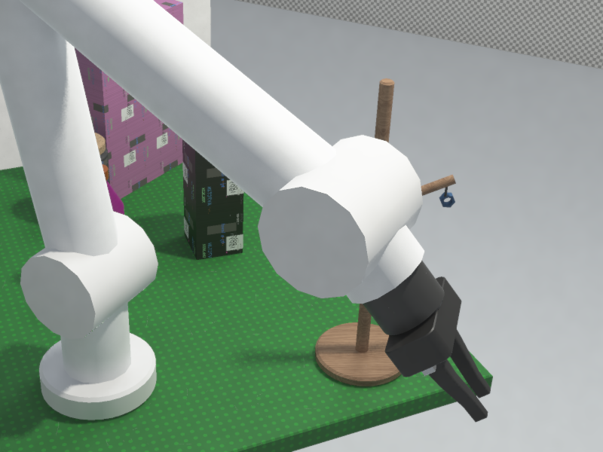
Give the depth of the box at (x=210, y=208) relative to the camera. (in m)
1.44
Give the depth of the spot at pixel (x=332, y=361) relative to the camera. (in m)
1.27
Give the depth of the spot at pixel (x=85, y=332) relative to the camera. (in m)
1.10
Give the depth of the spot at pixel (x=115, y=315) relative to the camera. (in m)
1.15
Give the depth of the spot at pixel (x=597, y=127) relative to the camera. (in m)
4.08
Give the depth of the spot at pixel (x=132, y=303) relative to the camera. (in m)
1.38
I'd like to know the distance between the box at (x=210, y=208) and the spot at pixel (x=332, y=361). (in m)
0.31
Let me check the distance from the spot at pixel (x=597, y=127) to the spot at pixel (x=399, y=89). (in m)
0.85
